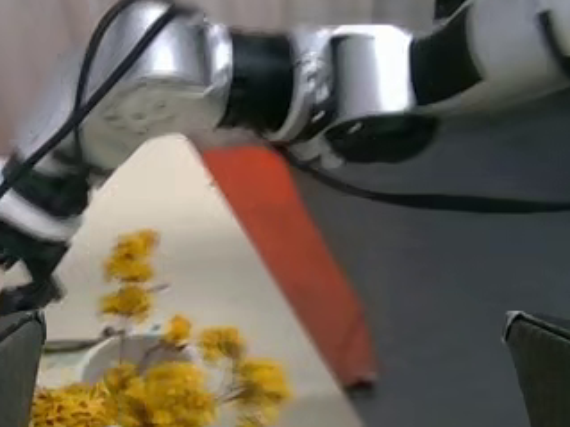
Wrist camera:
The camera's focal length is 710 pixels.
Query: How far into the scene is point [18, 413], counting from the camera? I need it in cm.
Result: 8.8
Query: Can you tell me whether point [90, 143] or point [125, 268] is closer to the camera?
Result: point [125, 268]
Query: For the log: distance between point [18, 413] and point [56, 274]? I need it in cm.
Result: 48.5
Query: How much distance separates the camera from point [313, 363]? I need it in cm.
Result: 47.2
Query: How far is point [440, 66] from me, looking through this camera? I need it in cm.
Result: 41.3
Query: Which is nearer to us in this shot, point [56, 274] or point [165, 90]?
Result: point [165, 90]
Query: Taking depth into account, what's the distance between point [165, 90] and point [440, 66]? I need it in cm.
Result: 15.3
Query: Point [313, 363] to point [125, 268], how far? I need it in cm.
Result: 21.3
